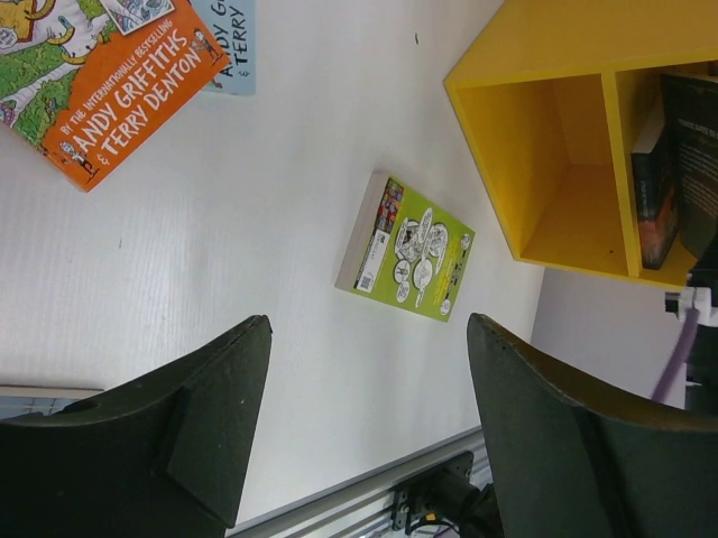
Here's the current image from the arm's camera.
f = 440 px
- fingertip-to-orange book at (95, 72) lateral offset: 15.7 centimeters to the left.
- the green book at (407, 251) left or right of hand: Right.
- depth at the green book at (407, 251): 50.3 centimeters.
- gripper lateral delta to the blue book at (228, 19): 10.4 centimeters to the left.
